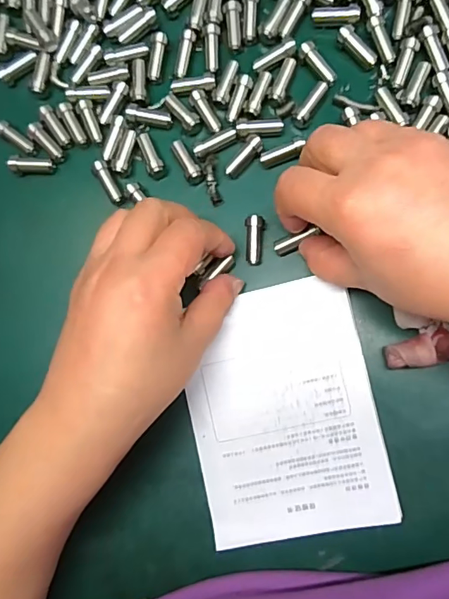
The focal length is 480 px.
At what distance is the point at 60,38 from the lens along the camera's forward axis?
12.40 inches

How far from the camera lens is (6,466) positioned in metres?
0.23

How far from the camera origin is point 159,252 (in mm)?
227

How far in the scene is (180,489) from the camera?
0.27 meters

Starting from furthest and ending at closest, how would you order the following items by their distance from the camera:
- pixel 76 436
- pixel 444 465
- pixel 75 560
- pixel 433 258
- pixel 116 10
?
pixel 116 10
pixel 75 560
pixel 444 465
pixel 76 436
pixel 433 258

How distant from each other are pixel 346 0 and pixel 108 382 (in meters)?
0.25

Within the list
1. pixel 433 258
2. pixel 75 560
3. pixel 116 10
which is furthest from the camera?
pixel 116 10

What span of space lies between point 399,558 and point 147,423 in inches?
6.04

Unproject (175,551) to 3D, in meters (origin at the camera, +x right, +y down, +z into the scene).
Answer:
(-0.028, 0.146, 0.271)

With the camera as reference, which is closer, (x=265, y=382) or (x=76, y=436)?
(x=76, y=436)

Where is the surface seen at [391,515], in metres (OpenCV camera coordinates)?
(0.088, 0.114, 0.244)

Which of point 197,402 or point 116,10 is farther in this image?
point 116,10

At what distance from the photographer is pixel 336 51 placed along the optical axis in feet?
0.96

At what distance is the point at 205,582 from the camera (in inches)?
10.37

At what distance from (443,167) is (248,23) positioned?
167 mm

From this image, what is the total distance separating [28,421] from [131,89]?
0.20 meters

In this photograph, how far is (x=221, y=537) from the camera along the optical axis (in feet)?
0.87

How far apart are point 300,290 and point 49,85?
0.20 metres

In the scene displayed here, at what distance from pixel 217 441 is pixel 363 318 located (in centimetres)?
10.9

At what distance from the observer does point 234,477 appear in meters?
0.27

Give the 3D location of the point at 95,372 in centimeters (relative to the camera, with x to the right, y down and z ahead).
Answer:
(-5.8, 3.3, 21.8)

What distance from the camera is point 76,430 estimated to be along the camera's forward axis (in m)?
0.22

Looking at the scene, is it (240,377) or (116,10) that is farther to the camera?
(116,10)
